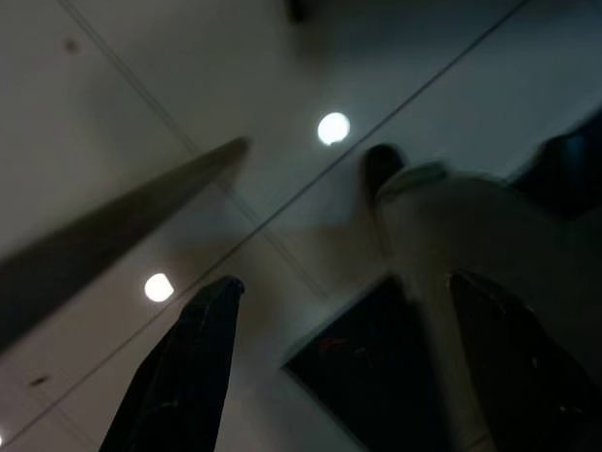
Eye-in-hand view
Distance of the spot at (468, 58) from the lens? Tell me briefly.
The depth is 60.7 centimeters.
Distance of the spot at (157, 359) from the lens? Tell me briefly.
The depth is 7.6 centimeters.
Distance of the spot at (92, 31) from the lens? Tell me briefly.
The depth is 61.1 centimeters.
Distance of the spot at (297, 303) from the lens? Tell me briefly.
The depth is 67.1 centimeters.
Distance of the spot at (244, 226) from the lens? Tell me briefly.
The depth is 65.5 centimeters.
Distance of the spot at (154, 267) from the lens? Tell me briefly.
The depth is 65.4 centimeters.
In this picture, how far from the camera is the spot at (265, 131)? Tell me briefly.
Close to 63.1 centimeters.
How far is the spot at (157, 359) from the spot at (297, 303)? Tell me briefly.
My estimate is 60.5 centimeters.
